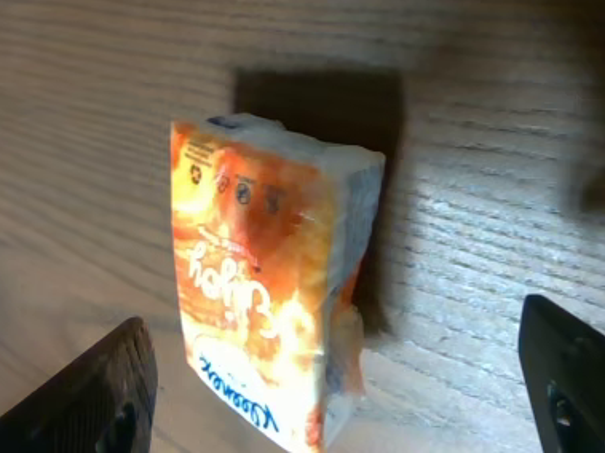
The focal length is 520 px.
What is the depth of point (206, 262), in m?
0.120
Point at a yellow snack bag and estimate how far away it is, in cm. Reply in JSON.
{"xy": [275, 190], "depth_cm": 10.3}
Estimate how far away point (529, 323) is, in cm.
9.1
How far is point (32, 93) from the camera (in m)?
0.187
